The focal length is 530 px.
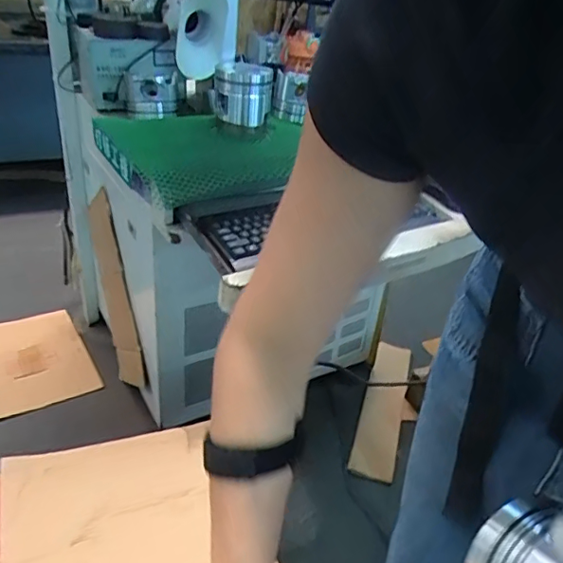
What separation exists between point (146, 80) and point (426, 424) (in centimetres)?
96.1

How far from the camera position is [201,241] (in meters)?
0.913

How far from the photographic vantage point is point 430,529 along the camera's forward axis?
0.622 metres

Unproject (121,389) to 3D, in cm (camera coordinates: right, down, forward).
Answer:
(-47.0, 31.7, 155.9)

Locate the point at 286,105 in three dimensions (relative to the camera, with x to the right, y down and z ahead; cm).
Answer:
(1.2, -41.3, 124.2)

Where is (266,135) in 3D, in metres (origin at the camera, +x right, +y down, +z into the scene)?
(-0.031, -0.311, 1.126)

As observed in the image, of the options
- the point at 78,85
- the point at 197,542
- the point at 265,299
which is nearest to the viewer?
the point at 265,299

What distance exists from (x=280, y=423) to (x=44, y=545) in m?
0.434

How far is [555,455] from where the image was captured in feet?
1.712

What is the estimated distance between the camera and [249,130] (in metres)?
1.060

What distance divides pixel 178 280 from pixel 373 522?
2.502 ft

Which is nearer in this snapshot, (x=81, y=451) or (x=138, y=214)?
(x=81, y=451)

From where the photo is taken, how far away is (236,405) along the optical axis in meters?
0.376

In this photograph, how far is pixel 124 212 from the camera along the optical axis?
1.155 metres

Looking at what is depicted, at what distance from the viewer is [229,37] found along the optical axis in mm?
1260

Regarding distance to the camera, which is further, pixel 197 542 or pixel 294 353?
pixel 197 542

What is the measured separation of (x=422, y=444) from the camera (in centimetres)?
64.6

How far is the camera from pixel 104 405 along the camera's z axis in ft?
5.092

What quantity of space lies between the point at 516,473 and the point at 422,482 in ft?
0.423

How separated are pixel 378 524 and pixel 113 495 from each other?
0.814 m

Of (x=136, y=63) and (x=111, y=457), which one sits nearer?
(x=111, y=457)

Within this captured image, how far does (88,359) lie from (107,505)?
1045mm

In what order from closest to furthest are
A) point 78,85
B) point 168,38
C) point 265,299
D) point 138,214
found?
point 265,299 < point 138,214 < point 168,38 < point 78,85
